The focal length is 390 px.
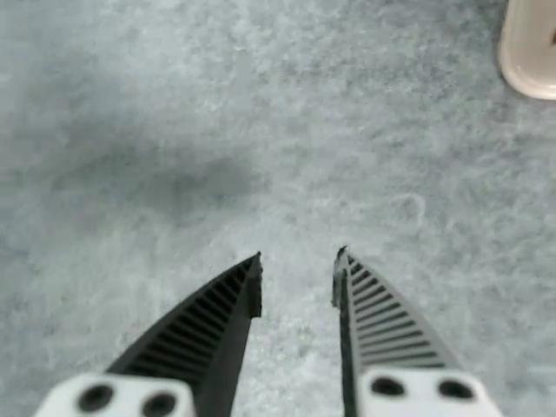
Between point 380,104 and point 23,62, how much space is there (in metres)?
0.16

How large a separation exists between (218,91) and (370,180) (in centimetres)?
7.6

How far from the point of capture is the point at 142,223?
0.18 metres

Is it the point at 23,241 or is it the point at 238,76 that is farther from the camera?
the point at 23,241

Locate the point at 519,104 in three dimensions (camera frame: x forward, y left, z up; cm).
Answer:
(15.8, -9.7, 4.1)

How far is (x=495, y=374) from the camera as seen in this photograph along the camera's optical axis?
0.572 ft

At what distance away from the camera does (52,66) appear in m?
0.18

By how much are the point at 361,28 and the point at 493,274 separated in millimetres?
117

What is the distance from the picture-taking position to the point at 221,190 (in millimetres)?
176

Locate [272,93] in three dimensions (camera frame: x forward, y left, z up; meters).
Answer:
(0.168, 0.002, 0.049)

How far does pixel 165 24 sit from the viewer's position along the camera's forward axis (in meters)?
0.17

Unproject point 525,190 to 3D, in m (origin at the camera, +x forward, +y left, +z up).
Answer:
(0.162, -0.102, 0.007)

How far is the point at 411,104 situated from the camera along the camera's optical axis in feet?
0.53

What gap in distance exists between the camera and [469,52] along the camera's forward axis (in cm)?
15.8

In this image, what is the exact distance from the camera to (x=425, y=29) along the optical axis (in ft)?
0.52

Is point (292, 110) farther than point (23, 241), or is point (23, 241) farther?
point (23, 241)

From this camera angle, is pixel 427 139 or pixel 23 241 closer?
pixel 427 139

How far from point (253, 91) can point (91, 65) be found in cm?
7.4

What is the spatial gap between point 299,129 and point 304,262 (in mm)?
59

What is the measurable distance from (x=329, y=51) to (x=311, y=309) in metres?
0.11

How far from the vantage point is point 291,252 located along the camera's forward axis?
0.576 ft
